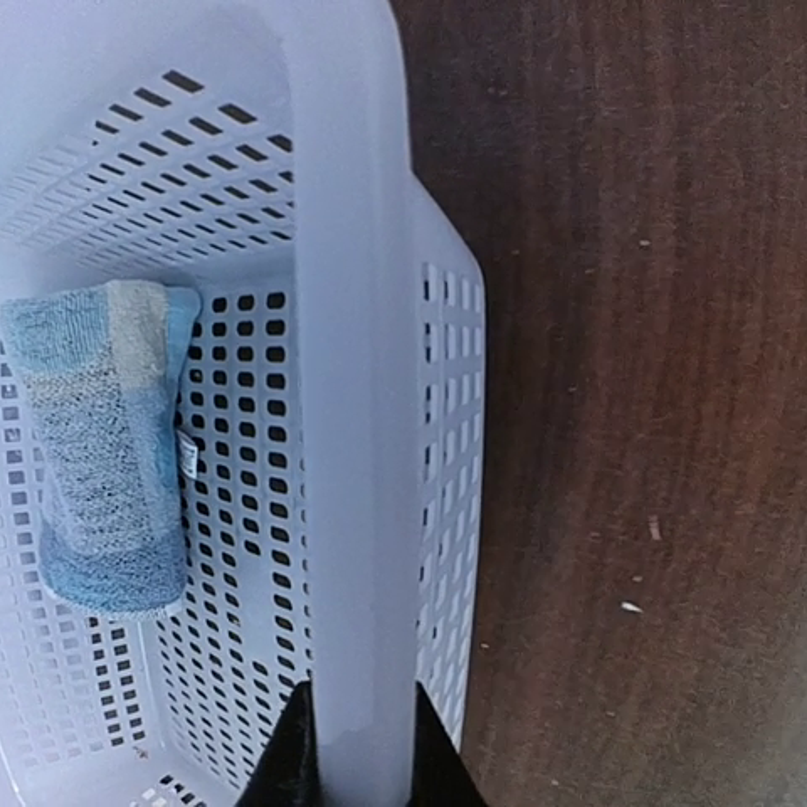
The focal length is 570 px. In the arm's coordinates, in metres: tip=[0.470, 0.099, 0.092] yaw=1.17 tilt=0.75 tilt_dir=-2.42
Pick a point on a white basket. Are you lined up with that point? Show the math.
White basket: at (337, 345)
Where the gripper would land if lowered vertically: (541, 563)
Gap right in the image: about 0.022 m, ignoring height (the point only appears left of the landing spot because of the viewpoint)
Gap up in the image: about 0.064 m
Image right, in the arm's axes = (cos(yaw), sin(yaw)) = (cos(1.17), sin(1.17)) = (0.390, 0.921)
Image up, in the arm's axes = (-sin(yaw), cos(yaw)) = (-0.921, 0.390)
Move = gap right * image right + gap up * image up = 0.022 * (0.390, 0.921) + 0.064 * (-0.921, 0.390) = (-0.050, 0.045) m
Goal = tip + move = (0.470, 0.099) + (-0.050, 0.045) = (0.420, 0.144) m
Length of the move = sqrt((-0.050)^2 + 0.045^2) = 0.067 m
Lined up (within 0.02 m)? 0.067 >= 0.02, so no
